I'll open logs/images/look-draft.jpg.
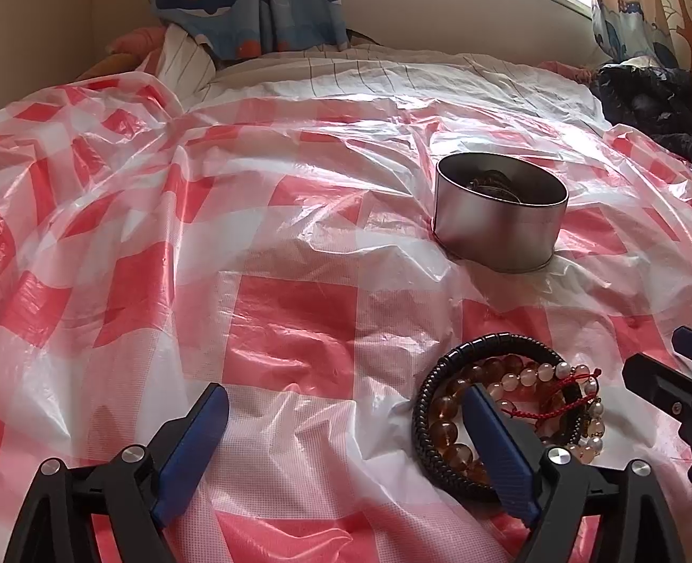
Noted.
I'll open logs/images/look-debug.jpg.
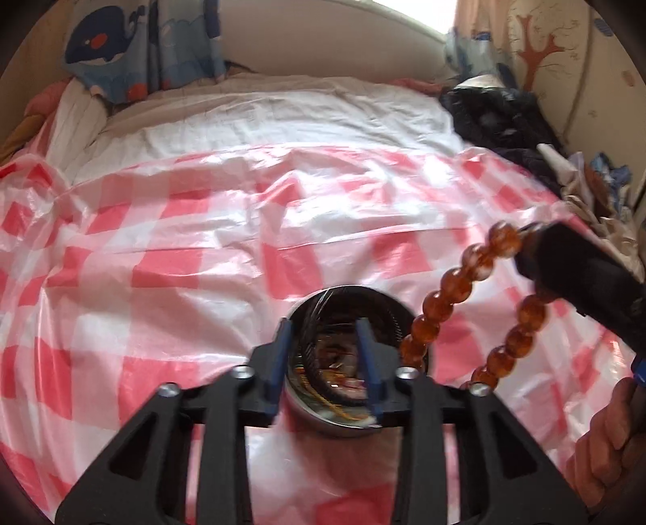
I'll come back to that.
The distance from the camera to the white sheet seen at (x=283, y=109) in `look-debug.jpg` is 0.50 metres.
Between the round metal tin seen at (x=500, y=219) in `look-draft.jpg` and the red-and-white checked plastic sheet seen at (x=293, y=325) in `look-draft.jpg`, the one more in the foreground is the red-and-white checked plastic sheet.
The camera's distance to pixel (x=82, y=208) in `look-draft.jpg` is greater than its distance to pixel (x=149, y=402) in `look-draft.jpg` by 0.13 metres.
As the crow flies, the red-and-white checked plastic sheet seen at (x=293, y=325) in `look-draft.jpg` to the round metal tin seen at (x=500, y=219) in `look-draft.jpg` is 0.13 metres.
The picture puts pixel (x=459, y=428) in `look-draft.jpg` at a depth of 0.12 metres.
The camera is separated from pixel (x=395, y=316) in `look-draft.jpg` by 0.15 metres.
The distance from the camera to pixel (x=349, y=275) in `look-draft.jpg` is 0.16 metres.
